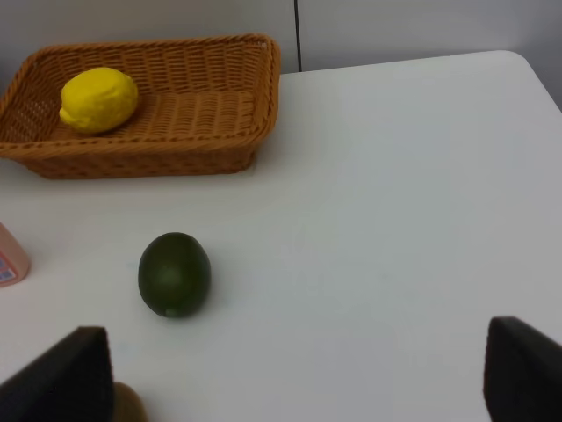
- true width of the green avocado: 5.7 cm
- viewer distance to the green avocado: 40.9 cm
